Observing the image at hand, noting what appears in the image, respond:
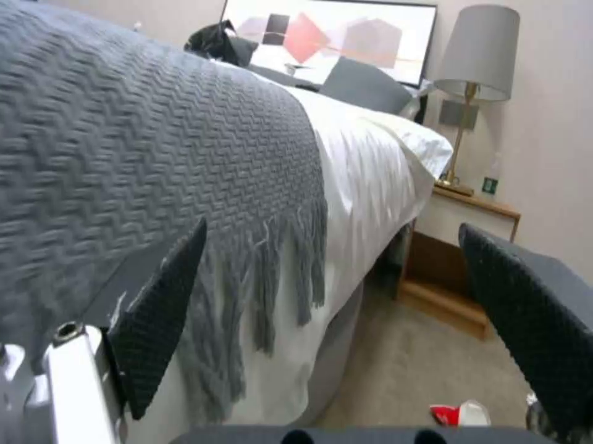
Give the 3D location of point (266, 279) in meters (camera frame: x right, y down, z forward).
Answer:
(-0.024, 0.035, 0.262)

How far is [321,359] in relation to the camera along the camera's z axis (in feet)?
2.224

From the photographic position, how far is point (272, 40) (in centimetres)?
182.7

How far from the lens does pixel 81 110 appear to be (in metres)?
0.133

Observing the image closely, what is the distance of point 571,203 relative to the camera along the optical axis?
1.349 metres

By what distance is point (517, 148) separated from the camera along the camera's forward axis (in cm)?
141.3

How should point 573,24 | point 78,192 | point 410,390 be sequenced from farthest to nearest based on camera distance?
point 573,24 > point 410,390 > point 78,192

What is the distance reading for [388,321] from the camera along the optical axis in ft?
4.075

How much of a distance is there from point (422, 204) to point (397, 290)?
1.274ft

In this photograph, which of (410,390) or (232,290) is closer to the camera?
(232,290)

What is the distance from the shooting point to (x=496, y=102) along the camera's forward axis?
143.1 cm

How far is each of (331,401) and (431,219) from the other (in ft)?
2.623

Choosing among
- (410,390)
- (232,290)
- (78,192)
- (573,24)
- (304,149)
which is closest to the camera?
(78,192)

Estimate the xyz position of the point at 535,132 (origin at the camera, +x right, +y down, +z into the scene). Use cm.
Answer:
(110.6, -31.9, 137.8)

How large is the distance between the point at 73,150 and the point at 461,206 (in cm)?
137.9

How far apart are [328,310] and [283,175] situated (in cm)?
19.8

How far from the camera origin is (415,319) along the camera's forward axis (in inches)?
51.63

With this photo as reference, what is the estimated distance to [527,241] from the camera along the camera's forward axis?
144.4 cm

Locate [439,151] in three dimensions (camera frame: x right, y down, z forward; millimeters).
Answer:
(511, -196, 1068)

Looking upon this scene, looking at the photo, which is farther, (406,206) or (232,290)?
(406,206)

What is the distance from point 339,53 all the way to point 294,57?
0.879 feet

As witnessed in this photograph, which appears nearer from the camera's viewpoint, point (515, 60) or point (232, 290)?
point (232, 290)

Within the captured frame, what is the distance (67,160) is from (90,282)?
3.9 cm
